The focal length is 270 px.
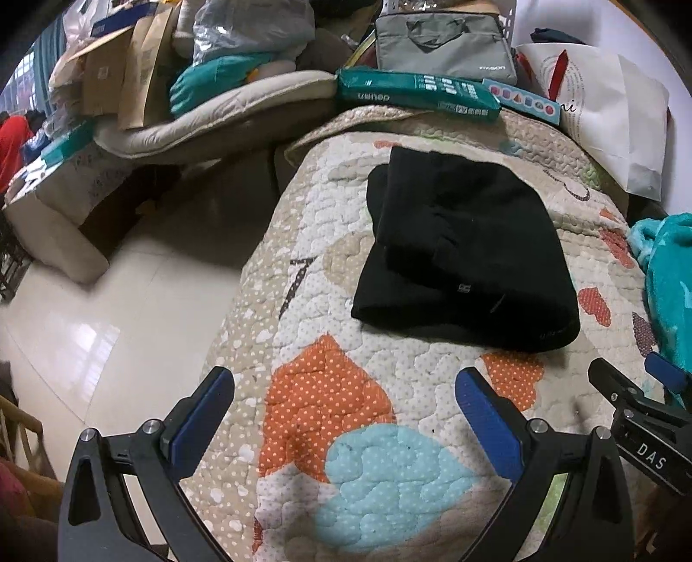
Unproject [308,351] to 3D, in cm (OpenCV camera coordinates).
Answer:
(-2.5, 4.1, 17.7)

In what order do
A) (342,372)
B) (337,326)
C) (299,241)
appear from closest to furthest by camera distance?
(342,372)
(337,326)
(299,241)

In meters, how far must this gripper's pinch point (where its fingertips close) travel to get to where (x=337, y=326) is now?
0.058

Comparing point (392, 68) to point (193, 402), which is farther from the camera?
point (392, 68)

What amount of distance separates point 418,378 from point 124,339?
74.5 cm

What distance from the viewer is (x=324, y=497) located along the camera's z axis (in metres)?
0.117

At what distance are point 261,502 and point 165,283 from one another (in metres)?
0.715

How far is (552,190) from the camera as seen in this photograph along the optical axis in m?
0.325

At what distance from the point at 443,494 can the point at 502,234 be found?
17.6 centimetres

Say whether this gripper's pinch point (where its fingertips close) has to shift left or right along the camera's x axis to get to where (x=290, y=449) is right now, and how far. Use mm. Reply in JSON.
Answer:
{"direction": "left", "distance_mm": 32}

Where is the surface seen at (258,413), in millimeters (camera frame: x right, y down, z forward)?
(-57, 80, 156)

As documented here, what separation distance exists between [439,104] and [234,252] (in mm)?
634

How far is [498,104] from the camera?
361 millimetres

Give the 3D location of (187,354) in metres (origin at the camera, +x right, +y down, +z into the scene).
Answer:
(-0.362, 0.146, 0.522)

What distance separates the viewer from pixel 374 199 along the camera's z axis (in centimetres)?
22.7

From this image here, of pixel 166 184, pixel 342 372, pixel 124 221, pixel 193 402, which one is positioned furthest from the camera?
pixel 166 184

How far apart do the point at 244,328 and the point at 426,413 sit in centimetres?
15.5

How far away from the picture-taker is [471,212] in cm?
18.2

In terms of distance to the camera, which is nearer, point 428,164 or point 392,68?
point 428,164

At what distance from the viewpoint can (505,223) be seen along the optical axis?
172mm

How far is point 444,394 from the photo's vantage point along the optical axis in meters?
0.154

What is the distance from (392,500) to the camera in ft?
0.377

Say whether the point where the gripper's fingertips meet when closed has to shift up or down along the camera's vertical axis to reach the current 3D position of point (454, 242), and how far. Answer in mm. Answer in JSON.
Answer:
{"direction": "up", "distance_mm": 64}

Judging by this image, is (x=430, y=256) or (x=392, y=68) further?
(x=392, y=68)

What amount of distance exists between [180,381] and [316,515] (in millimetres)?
515

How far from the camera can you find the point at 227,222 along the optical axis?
30.97 inches

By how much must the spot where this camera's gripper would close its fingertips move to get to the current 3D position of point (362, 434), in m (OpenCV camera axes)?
(0.011, 0.050, 0.011)
